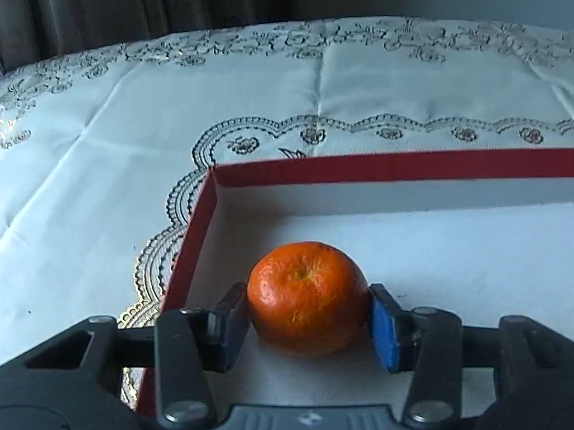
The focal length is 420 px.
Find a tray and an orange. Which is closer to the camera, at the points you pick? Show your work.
Tray: pixel (565, 238), depth ~ 18.7 cm
Orange: pixel (307, 294), depth ~ 13.4 cm
Comparison: 13.4 < 18.7
Closer: orange
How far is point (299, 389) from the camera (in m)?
0.15
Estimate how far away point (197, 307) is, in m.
0.17
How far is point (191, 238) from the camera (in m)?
0.17
